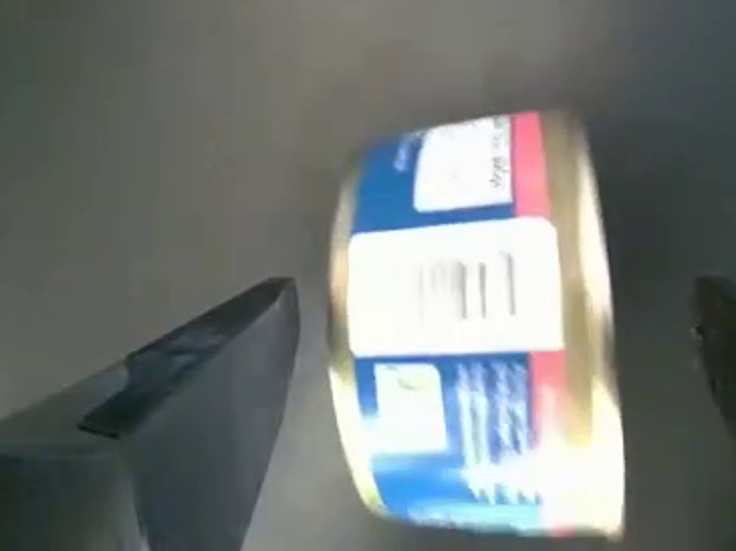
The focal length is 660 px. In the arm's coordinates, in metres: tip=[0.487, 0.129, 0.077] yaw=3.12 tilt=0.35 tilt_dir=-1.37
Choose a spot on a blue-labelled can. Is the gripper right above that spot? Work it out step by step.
Blue-labelled can: pixel (470, 321)
Going straight down, the gripper lands at: (502, 301)
Error right in the picture ≈ -0.005 m
Error up in the picture ≈ -0.003 m
Picture right, in the arm's axes = (cos(yaw), sin(yaw)) = (cos(3.12), sin(3.12)) = (-1.000, 0.022)
Picture up, in the arm's axes = (-sin(yaw), cos(yaw)) = (-0.022, -1.000)
Move = error right × picture right + error up × picture up = -0.005 × (-1.000, 0.022) + (-0.003) × (-0.022, -1.000) = (0.005, 0.003) m
Target = tip + move = (0.487, 0.129) + (0.005, 0.003) = (0.492, 0.132) m
Length of the move = √(0.005² + 0.003²) = 0.006 m
Lined up (within 0.02 m)? 0.006 < 0.02, so yes
